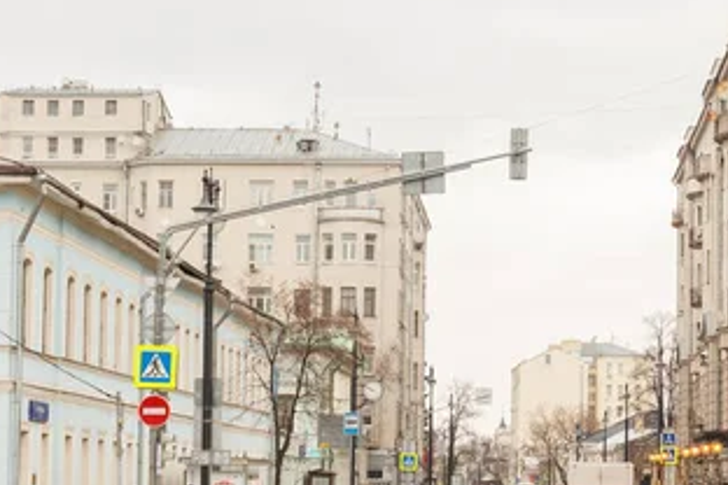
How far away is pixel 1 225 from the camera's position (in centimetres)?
4397

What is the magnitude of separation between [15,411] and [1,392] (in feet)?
1.72

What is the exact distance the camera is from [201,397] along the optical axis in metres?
45.1

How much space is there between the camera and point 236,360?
78903mm

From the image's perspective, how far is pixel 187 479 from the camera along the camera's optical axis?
64980 mm

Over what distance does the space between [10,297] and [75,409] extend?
6.86m

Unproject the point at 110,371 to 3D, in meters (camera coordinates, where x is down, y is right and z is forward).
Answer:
(3.65, -7.14, 54.90)

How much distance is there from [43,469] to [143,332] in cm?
710

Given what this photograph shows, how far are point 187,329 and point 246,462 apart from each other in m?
5.14

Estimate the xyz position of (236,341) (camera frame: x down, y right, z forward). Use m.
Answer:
(4.02, -5.15, 78.87)

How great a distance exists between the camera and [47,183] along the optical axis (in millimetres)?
44597

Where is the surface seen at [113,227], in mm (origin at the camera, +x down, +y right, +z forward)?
(-409, -6801, 52912)

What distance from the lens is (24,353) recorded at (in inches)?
1748

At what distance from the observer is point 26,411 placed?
44423mm

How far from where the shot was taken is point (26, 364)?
44.8m

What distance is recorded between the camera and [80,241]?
5071 centimetres

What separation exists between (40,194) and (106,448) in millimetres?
11797
